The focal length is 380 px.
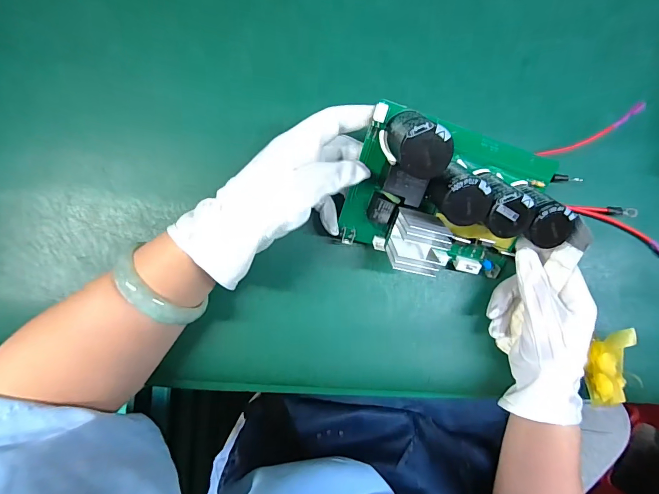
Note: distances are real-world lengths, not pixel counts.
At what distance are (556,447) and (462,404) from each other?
151 millimetres

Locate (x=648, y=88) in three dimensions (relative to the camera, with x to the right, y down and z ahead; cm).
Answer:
(31.9, -15.8, 34.7)

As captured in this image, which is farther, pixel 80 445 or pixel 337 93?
pixel 337 93

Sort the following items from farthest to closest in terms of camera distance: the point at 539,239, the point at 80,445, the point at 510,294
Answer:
the point at 510,294 → the point at 539,239 → the point at 80,445

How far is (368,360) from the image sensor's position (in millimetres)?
333

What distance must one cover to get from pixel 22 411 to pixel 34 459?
47 millimetres

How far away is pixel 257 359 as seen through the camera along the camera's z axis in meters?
0.33

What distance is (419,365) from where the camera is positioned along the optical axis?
33.1 cm

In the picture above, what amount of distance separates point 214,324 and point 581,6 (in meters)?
0.45

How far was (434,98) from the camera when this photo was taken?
0.34m

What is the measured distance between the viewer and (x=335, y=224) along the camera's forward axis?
0.30 metres

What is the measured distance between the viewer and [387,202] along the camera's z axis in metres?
0.28

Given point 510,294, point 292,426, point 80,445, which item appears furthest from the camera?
point 292,426

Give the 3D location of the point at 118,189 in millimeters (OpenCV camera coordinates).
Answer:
(-168, -46, 327)

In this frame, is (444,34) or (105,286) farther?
(444,34)

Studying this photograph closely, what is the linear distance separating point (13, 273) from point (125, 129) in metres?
0.14

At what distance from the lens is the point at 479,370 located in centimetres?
32.8

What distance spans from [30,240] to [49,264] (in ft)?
0.07

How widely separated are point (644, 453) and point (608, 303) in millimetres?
1210

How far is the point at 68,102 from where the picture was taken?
327mm

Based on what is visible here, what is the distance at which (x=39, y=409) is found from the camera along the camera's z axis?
0.25 metres

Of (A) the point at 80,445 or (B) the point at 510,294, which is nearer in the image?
(A) the point at 80,445

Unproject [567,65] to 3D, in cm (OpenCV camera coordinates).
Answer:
(23.2, -17.6, 34.6)
